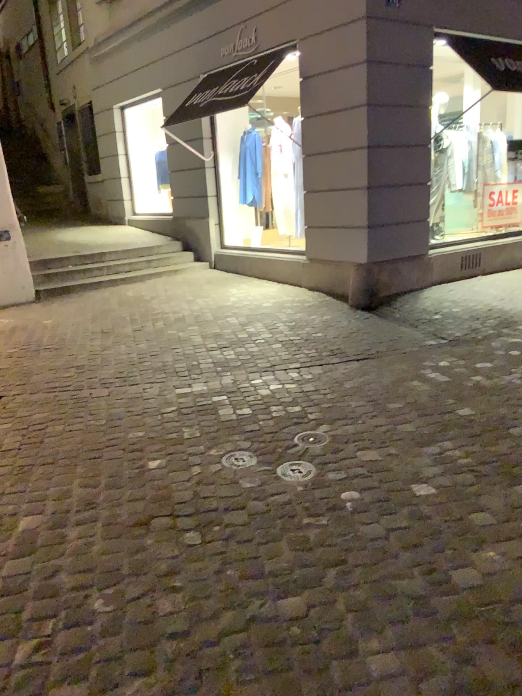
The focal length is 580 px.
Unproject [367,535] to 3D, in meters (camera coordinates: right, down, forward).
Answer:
(0.41, 0.74, 2.20)

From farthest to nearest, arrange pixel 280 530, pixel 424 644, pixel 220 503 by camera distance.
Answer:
pixel 220 503 → pixel 280 530 → pixel 424 644

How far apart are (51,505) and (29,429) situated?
1002 mm

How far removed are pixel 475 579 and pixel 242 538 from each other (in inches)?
33.1

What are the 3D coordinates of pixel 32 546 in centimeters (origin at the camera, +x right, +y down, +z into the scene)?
(-88, 80, 223)

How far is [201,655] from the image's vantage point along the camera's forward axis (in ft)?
5.47

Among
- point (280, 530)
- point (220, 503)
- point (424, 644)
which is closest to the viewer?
point (424, 644)

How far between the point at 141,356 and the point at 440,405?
2.54m

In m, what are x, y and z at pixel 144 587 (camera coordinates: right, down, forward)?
(-0.39, 0.84, 1.97)

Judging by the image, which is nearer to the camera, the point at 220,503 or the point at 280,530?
the point at 280,530

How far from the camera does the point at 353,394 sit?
146 inches

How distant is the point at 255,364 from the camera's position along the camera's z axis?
4.49 metres

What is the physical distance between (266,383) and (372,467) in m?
1.41

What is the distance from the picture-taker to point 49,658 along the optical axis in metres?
1.69

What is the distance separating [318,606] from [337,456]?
3.45ft

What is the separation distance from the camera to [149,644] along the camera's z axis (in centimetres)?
172

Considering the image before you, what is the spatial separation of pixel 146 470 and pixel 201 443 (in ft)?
1.21

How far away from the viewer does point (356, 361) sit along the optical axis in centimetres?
441

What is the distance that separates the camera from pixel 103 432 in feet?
10.8

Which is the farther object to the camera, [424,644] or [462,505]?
[462,505]

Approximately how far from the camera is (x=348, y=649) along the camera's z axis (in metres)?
1.67

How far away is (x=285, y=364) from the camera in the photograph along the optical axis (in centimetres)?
445
